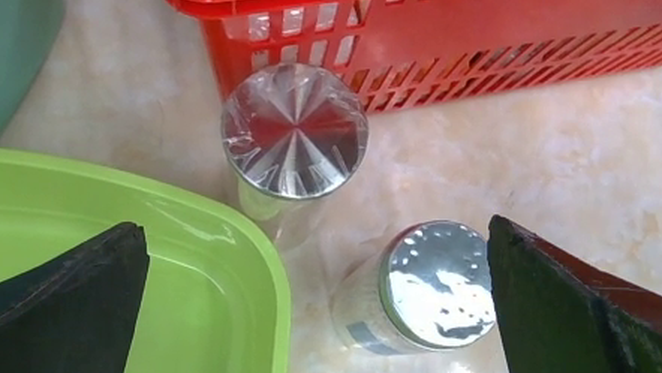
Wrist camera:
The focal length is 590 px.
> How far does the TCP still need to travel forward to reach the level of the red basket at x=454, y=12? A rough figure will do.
Something like 16 cm.
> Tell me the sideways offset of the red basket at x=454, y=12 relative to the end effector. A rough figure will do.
It's 7 cm to the right.
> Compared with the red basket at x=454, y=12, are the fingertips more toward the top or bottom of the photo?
The fingertips are nearer the bottom of the photo than the red basket at x=454, y=12.
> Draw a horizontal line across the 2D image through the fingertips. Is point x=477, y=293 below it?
Yes.
